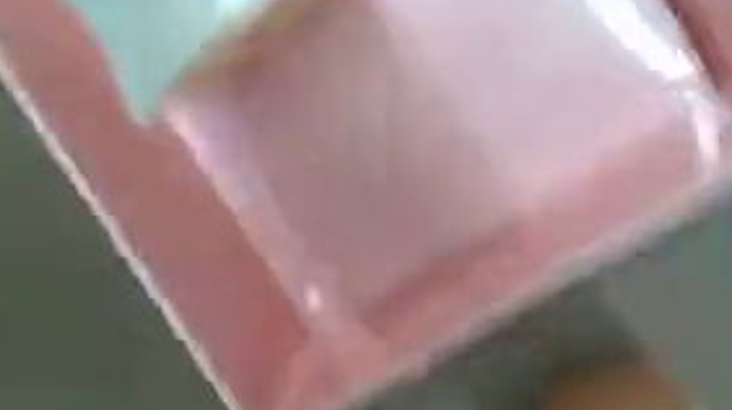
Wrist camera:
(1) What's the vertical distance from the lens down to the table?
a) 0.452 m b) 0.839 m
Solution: a) 0.452 m
